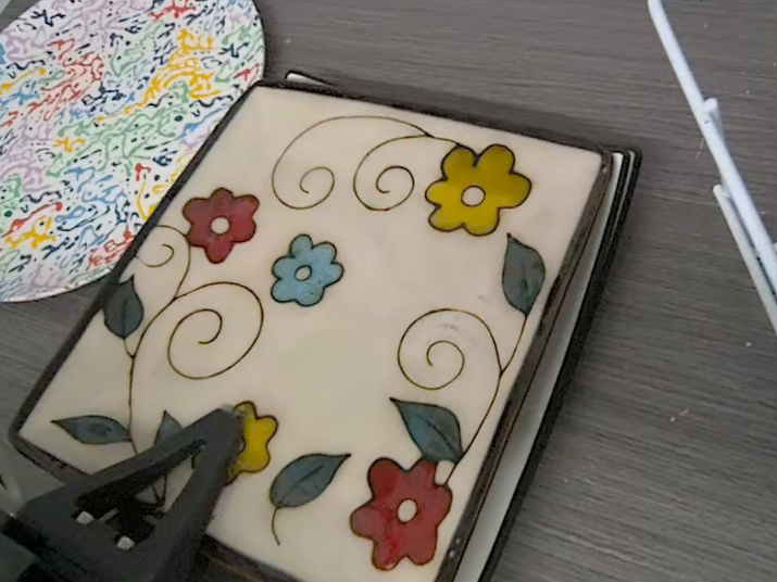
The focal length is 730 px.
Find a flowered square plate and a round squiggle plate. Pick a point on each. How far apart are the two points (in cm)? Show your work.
Flowered square plate: pixel (333, 292), depth ≈ 34.1 cm
Round squiggle plate: pixel (86, 102), depth ≈ 48.6 cm
Difference across the image ≈ 22.7 cm
Depth difference = 48.6 − 34.1 = 14.5 cm
Total distance = √(difference across the image² + depth difference²) = √(22.7² + 14.5²) = 26.9 cm
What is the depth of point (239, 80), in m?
0.46
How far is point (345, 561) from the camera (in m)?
0.28
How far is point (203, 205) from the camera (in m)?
0.38
